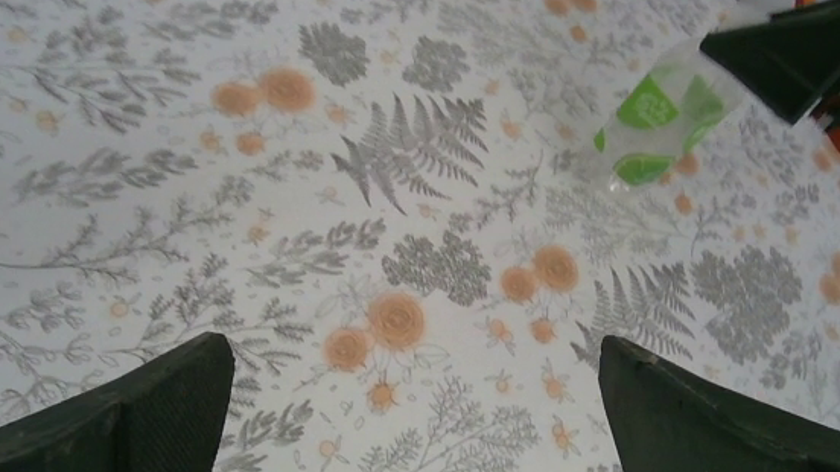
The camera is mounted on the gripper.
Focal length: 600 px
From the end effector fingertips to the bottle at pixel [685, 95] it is 36.5 cm.
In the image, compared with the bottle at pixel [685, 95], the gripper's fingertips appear lower.
